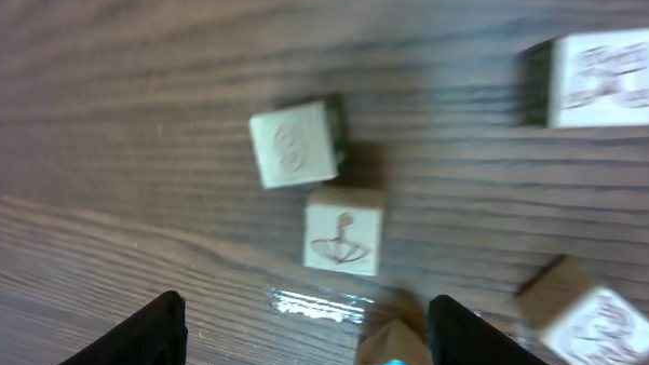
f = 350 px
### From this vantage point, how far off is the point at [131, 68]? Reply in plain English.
Along the camera's viewing axis, the point at [131, 68] is 0.184 metres out.

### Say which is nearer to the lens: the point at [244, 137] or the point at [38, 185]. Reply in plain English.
Of the point at [244, 137] and the point at [38, 185], the shallower in depth is the point at [244, 137].

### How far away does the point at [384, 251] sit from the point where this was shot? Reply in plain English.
The point at [384, 251] has a depth from the camera of 0.174 metres.

